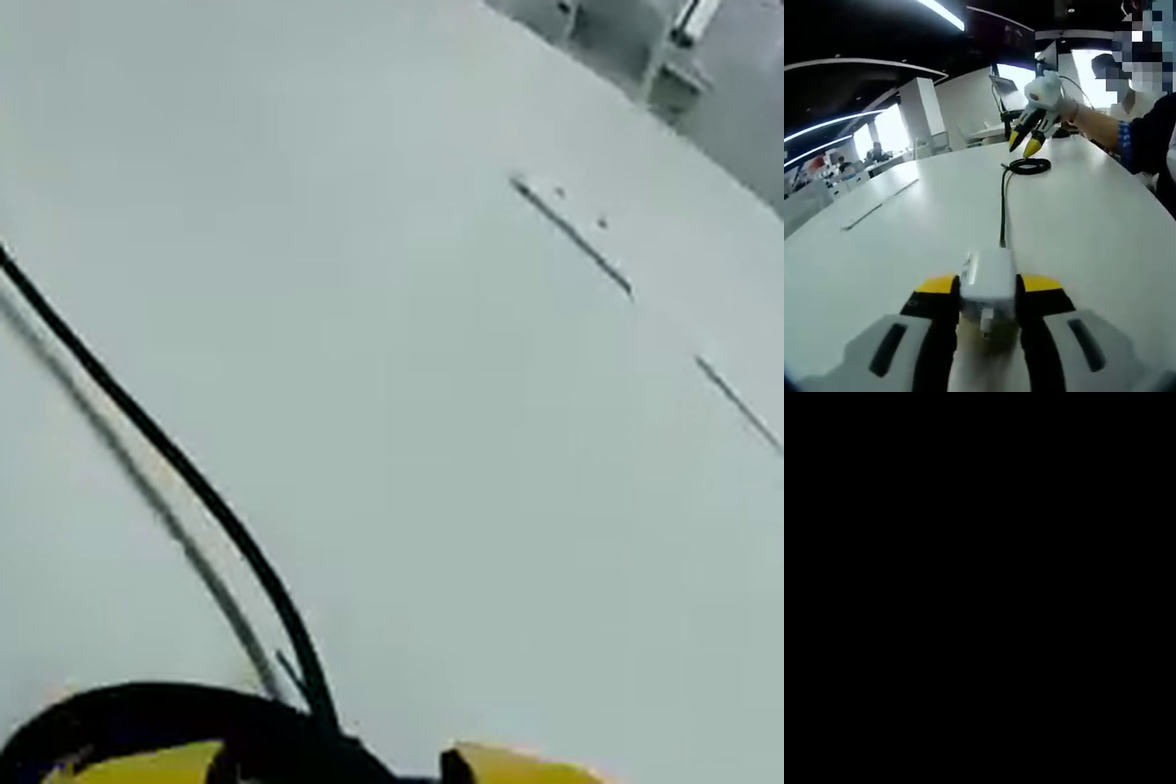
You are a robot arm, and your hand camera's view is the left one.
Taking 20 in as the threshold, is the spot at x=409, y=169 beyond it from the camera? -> no
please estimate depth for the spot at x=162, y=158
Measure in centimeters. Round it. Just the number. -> 32
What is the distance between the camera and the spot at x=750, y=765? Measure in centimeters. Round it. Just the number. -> 20
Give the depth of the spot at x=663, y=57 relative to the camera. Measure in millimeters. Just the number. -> 2275
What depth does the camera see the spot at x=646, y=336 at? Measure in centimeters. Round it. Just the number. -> 40
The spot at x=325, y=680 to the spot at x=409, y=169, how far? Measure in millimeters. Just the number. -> 330
